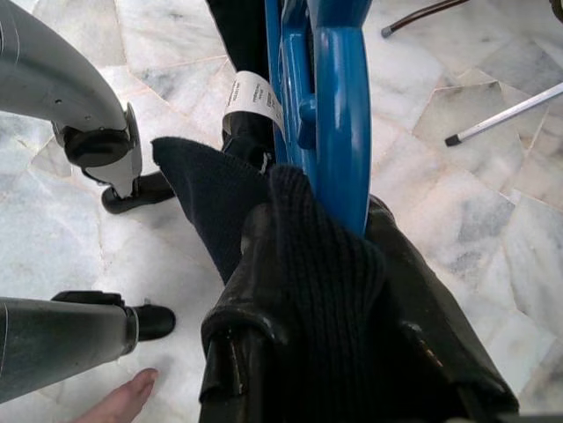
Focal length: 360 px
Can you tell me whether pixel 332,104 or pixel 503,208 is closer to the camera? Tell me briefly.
The nearer one is pixel 332,104.
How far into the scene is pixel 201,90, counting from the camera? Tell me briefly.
0.908 metres or so.
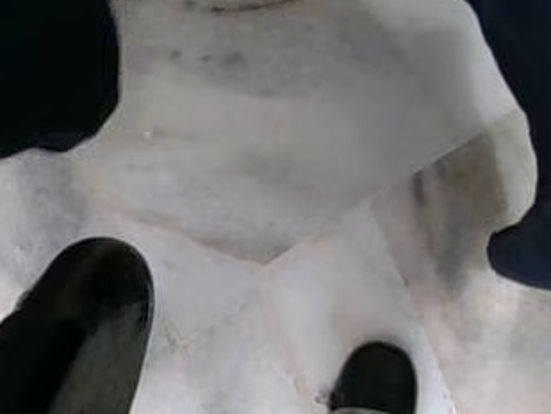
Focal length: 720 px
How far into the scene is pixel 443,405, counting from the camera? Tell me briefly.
0.609 metres or so.
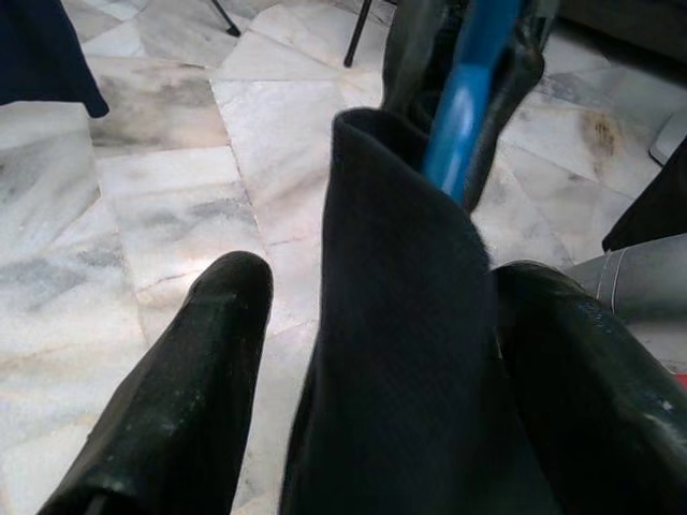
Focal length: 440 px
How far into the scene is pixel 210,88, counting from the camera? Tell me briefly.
1.130 metres or so.
